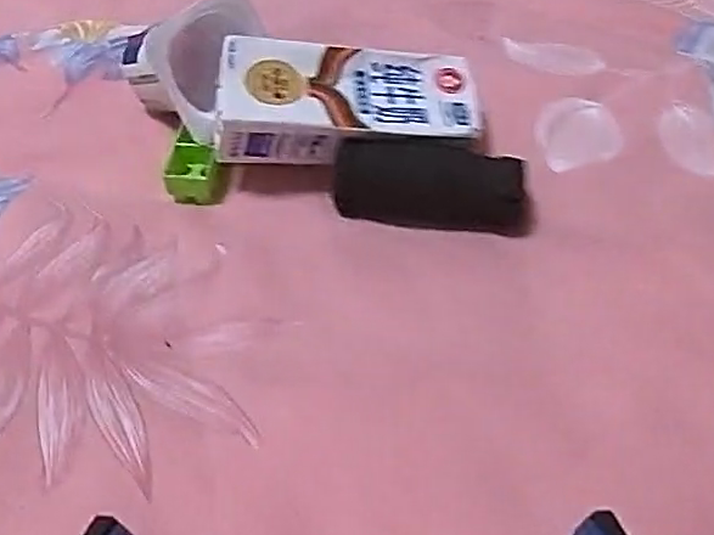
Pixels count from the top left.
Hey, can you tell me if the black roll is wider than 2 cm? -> yes
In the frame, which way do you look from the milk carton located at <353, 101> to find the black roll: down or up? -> down
